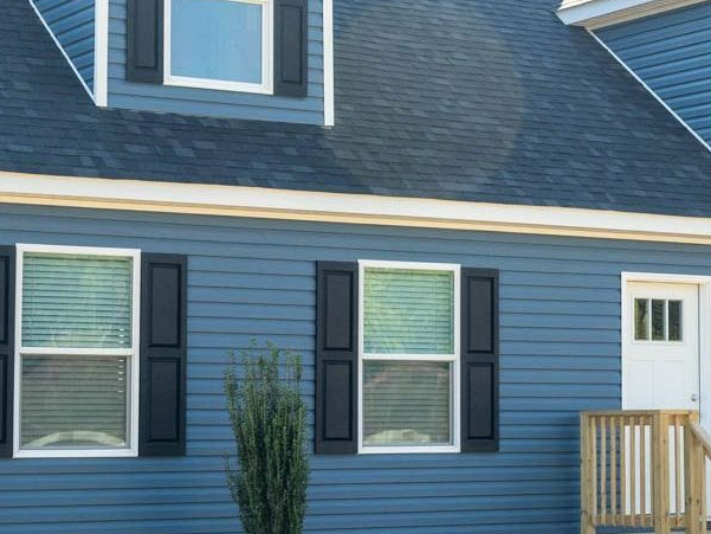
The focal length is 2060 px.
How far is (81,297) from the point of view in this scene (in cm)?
1292

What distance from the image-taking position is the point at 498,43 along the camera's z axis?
16752 millimetres

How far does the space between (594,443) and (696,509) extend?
0.90 meters

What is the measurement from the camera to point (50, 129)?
13.1 m

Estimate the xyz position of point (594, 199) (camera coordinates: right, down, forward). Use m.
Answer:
(1.70, -0.48, 14.63)

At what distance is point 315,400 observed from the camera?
1361 cm

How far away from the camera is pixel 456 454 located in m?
14.1

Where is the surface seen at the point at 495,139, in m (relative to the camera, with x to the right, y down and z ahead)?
(1.02, -0.94, 15.07)

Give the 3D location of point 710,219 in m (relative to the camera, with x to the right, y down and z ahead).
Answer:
(2.61, -0.35, 15.02)

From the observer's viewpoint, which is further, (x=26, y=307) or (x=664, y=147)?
(x=664, y=147)

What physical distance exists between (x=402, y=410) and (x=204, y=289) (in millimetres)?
1711

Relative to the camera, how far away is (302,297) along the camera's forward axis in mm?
13577

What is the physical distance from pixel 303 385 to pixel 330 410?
0.86 ft

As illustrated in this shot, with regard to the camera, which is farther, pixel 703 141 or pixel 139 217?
pixel 703 141

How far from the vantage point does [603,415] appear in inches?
563

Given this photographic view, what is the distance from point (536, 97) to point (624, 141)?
31.1 inches

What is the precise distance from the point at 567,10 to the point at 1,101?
6.03 meters

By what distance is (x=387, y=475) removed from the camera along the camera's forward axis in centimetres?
1387

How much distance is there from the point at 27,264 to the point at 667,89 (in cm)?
624

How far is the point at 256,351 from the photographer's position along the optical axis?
13376mm
